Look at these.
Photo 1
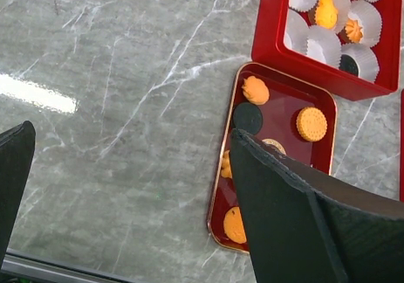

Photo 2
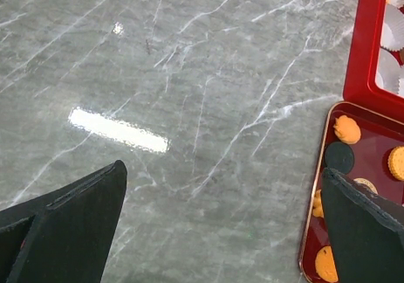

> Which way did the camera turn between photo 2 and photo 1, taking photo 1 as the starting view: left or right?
left
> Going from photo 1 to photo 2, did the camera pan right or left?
left
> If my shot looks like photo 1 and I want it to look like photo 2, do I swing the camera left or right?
left
